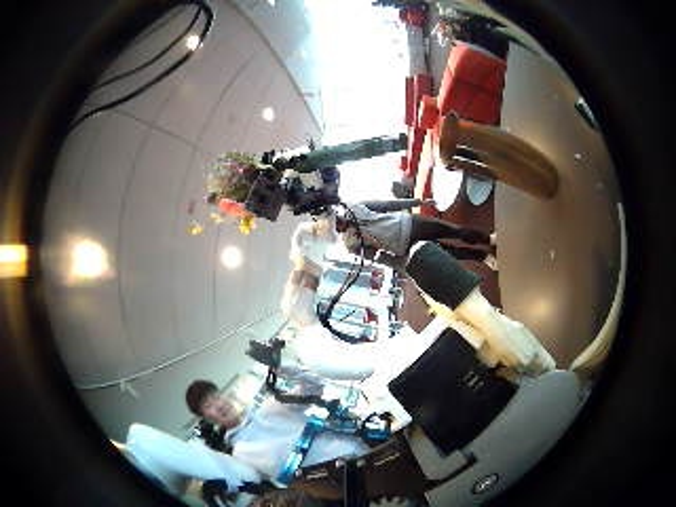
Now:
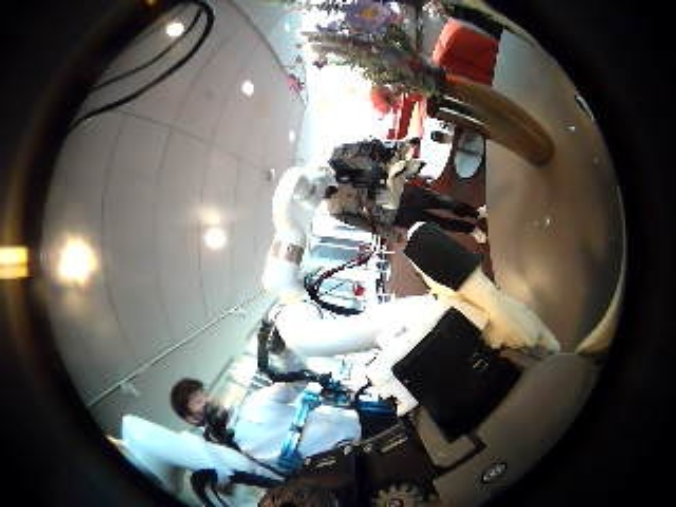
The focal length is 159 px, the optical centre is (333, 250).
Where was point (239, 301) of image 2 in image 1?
[250, 320]
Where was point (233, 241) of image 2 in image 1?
[249, 262]
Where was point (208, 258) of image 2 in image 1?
[222, 276]
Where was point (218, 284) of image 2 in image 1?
[231, 302]
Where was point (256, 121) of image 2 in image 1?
[276, 148]
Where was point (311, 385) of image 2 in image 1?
[318, 410]
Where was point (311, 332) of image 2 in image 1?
[326, 361]
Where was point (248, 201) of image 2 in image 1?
[265, 225]
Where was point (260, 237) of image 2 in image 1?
[275, 260]
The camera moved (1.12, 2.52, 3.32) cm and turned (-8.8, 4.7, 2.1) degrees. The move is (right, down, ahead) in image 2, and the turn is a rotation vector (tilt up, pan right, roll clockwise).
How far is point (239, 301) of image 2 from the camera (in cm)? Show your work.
Match in image 1: (250, 320)
Lens distortion: too large to triangulate
Depth ≈ 232.2 cm
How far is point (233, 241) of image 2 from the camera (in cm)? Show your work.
Match in image 1: (249, 262)
Lens distortion: too large to triangulate
Depth ≈ 208.8 cm
